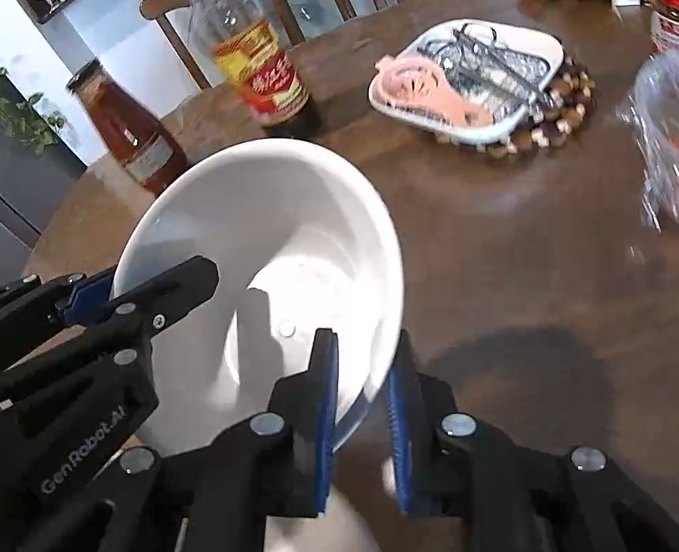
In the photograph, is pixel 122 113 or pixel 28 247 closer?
pixel 122 113

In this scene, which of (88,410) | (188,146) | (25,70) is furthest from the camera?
(25,70)

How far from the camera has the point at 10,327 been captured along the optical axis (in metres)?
0.124

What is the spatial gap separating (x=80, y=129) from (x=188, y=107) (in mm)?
986

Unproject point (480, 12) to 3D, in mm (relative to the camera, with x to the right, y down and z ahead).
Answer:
(178, -334, 445)

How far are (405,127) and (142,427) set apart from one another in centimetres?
33.7

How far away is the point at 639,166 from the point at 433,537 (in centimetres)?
28.8

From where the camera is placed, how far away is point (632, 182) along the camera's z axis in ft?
0.820

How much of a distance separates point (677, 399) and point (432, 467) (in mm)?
198

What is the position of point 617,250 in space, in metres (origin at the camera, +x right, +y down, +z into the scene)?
(0.180, -0.013, 0.233)

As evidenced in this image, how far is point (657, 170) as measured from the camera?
194mm

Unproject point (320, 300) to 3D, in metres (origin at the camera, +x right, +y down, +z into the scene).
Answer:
(-0.007, 0.010, 0.166)

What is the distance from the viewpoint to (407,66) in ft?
1.097

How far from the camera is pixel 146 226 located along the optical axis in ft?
0.512

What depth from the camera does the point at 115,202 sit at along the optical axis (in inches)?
21.53

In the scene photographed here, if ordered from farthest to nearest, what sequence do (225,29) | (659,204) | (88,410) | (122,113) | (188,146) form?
(188,146) → (122,113) → (225,29) → (659,204) → (88,410)

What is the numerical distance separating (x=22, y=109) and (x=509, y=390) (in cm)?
160.3

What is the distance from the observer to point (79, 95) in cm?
37.7

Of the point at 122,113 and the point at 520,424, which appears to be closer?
the point at 520,424

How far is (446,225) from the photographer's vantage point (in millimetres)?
300

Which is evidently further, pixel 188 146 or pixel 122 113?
pixel 188 146

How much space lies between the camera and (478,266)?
0.273 meters

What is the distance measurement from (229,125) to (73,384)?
48.2 cm
